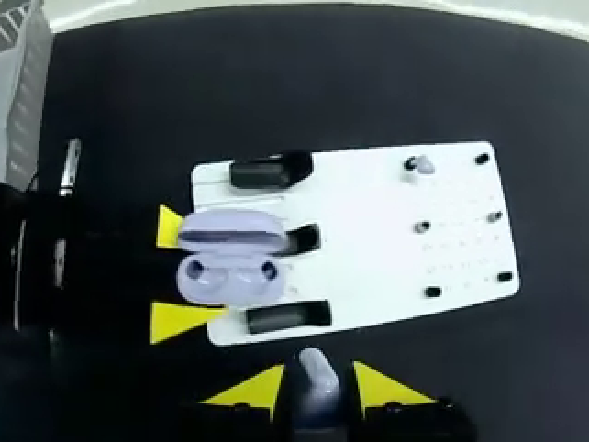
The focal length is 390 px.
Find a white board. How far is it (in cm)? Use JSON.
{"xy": [373, 268], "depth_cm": 33.6}
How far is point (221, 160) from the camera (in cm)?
33.7
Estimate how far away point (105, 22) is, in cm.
34.1
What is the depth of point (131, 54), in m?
0.34
